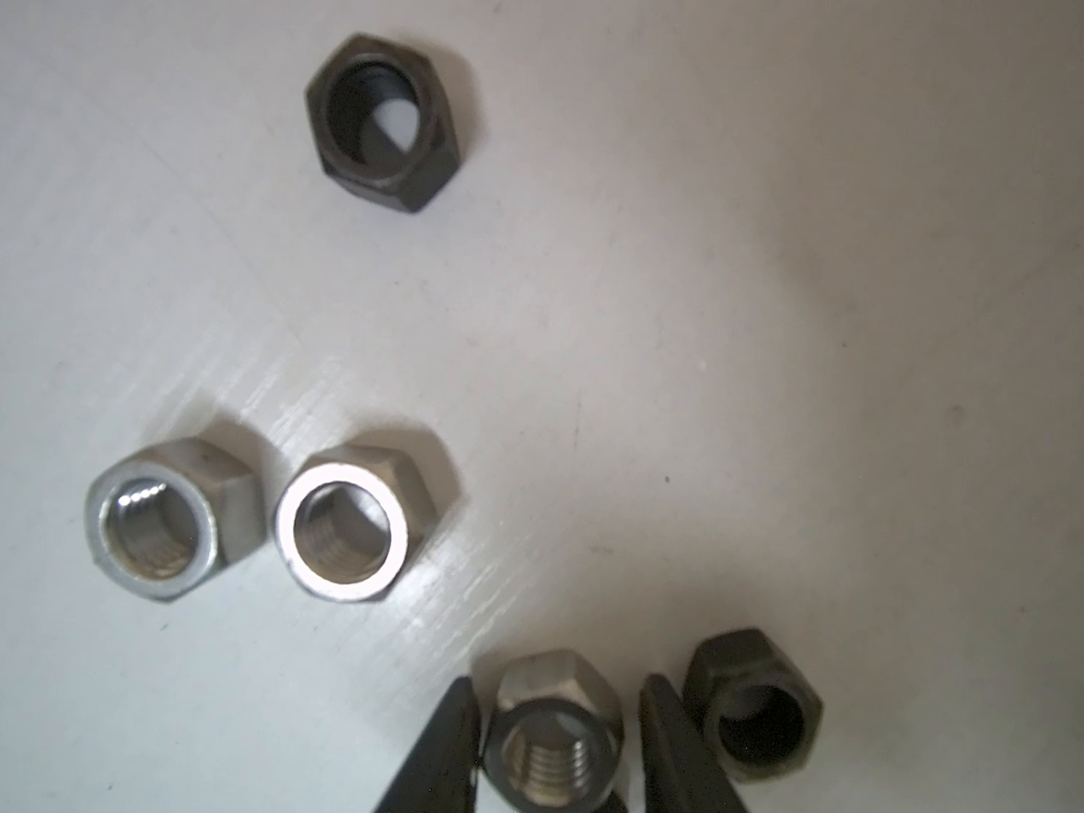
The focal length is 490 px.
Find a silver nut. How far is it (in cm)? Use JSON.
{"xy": [180, 544], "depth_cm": 9.2}
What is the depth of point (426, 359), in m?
0.089
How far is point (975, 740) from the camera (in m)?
0.096
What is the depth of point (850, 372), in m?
0.088
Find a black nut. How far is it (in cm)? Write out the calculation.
Position in the image: (374, 71)
Edges: (315, 141), (449, 107)
Size in pixels = sqrt((449 - 315)^2 + (141 - 107)^2) = 138 px
Actual size: about 2.1 cm
Depth = focal length * actual size / size in pixels = 490 * 2.1 / 138 = 7.5 cm
